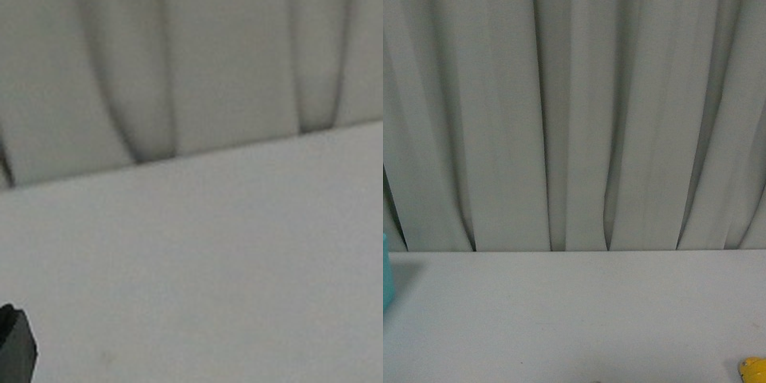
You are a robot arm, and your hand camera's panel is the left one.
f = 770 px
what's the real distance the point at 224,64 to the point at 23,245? 18.2 centimeters
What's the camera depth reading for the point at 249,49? 51.9 centimeters
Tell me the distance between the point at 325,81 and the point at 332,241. 13.4 centimeters
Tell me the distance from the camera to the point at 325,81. 57.2 centimeters
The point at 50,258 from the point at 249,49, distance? 19.3 centimeters
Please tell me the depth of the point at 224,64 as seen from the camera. 52.5 centimeters
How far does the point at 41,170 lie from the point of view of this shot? 56.5 centimeters
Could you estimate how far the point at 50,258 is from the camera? 51.4 centimeters
